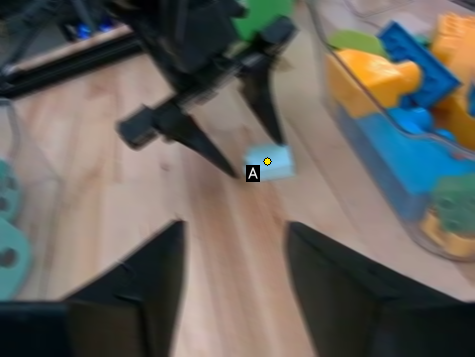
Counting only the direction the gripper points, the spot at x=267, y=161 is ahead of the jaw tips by 20 centimeters.
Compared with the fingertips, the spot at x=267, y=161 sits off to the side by 4 centimeters right.
